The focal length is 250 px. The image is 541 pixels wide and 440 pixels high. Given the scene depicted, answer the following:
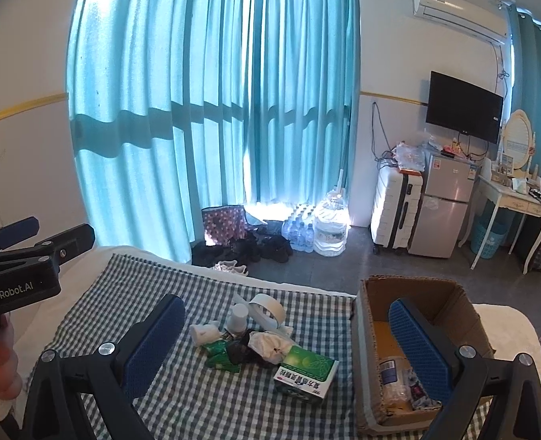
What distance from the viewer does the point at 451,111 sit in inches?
53.89

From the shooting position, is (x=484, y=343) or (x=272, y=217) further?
(x=272, y=217)

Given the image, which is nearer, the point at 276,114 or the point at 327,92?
the point at 327,92

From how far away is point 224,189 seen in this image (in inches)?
76.76

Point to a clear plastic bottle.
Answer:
[391,375]

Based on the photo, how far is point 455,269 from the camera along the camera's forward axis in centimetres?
148.2

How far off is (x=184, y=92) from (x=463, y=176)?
1862 mm

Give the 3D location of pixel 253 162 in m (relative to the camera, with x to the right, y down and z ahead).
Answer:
(-0.155, -0.516, 2.171)

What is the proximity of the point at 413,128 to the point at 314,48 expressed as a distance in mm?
1027

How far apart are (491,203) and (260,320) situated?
2.224 m

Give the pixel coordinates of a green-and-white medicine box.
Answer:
(307,375)

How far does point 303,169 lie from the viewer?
2.132 metres

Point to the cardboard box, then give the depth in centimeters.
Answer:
(362, 357), 33.1 centimeters

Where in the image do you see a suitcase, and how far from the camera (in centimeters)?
(394, 214), 157.0 centimeters

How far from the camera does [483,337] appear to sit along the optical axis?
272 mm

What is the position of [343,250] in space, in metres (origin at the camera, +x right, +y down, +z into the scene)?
(0.538, 0.229, 1.767)

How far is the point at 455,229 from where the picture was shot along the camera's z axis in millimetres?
1476

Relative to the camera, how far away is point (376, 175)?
1.879 m

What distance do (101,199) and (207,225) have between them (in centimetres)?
96.8

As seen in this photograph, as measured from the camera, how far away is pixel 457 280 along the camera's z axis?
4.550ft

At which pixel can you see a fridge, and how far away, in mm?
[446, 214], 1450 mm

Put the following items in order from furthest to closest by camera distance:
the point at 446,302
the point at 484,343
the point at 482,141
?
the point at 482,141 → the point at 446,302 → the point at 484,343
